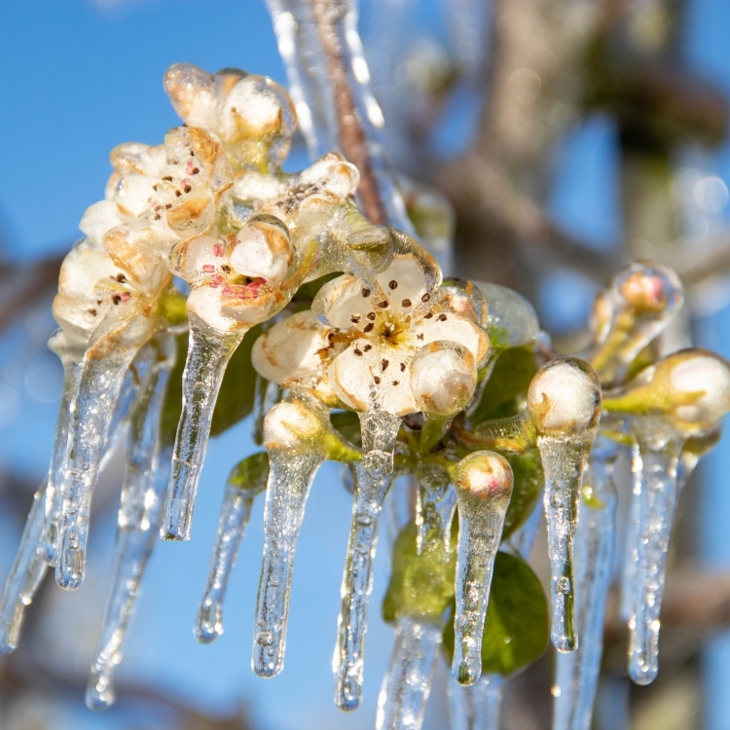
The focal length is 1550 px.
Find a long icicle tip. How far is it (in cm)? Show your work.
Location: (563, 472)
Edge pixels: (563, 650), (565, 358)
Size in the image = √((565 - 563)² + (650 - 358)²) = 292 px
True size ≈ 3.9 cm
Distance = focal length × true size / size in the image = 1550 × 3.9 / 292 = 20.7 cm
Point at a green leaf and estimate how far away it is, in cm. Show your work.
Location: (510, 619)
Edge pixels: (496, 674), (524, 561)
Size in the image = √((524 - 496)² + (674 - 561)²) = 116 px
True size ≈ 1.7 cm
Distance = focal length × true size / size in the image = 1550 × 1.7 / 116 = 22.7 cm
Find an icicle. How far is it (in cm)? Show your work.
Location: (135, 522)
Edge pixels: (100, 709), (167, 335)
Size in the image = √((167 - 100)² + (709 - 335)²) = 380 px
True size ≈ 5.9 cm
Distance = focal length × true size / size in the image = 1550 × 5.9 / 380 = 24.1 cm
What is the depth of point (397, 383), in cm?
20.6
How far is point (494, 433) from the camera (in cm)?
21.6
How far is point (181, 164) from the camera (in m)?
0.22
